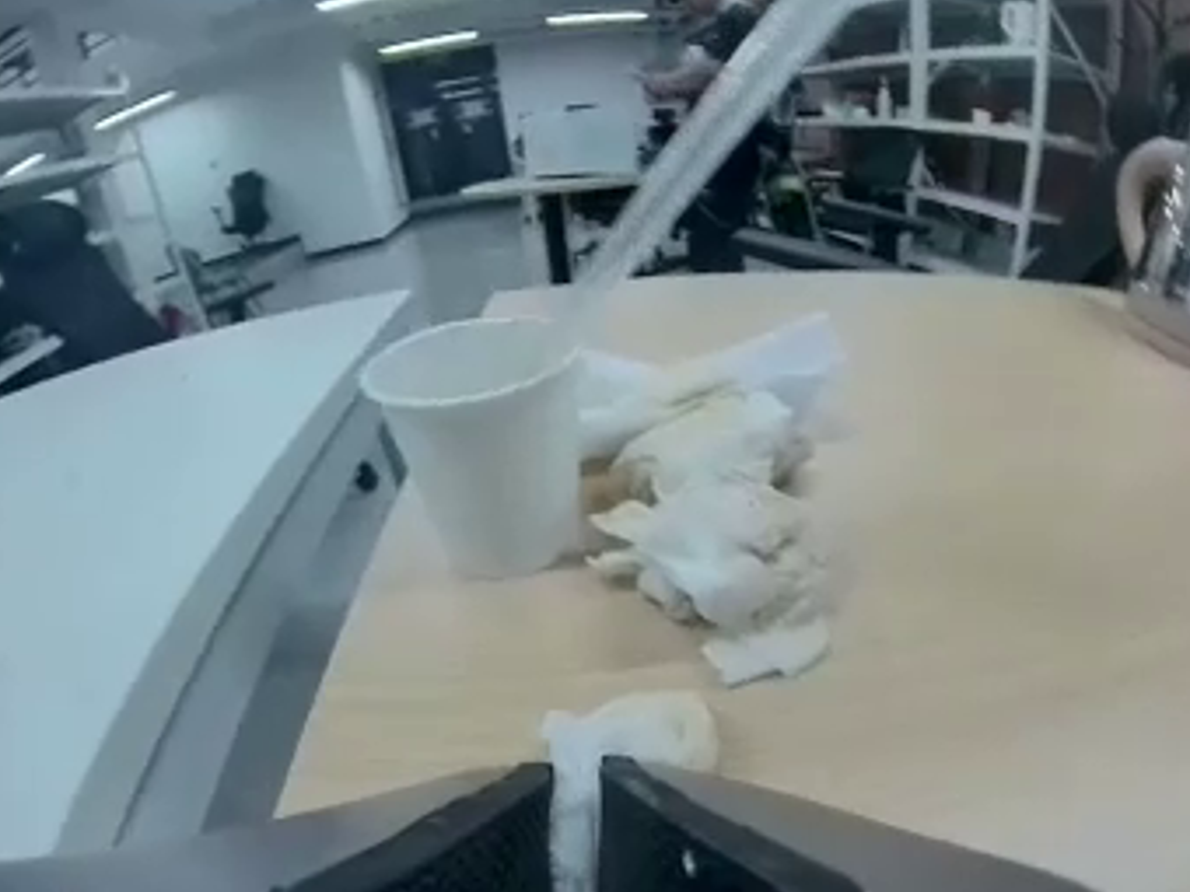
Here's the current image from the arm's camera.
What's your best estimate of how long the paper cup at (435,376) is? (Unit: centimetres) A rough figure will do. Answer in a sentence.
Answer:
My estimate is 9 cm.
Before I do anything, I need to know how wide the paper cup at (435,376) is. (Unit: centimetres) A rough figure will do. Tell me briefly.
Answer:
Approximately 5 cm.
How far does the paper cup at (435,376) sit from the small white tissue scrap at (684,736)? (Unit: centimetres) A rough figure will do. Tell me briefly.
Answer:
About 14 cm apart.
